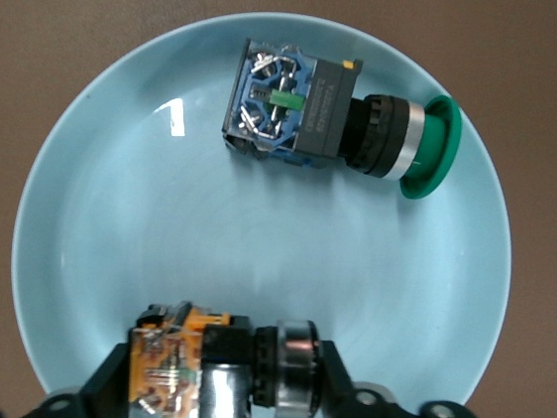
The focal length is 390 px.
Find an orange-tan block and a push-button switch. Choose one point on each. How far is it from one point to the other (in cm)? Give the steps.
Orange-tan block: pixel (162, 365), depth ≈ 12.1 cm
Push-button switch: pixel (327, 117), depth ≈ 12.8 cm
Gap in the image plane ≈ 9.6 cm
Depth gap = 12.8 - 12.1 = 0.7 cm
Distance = sqrt(gap in the image plane^2 + depth gap^2) = sqrt(9.6^2 + 0.7^2) = 9.6 cm
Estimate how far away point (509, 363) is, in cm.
16.8
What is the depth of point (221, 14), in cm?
15.4
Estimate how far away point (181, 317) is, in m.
0.13
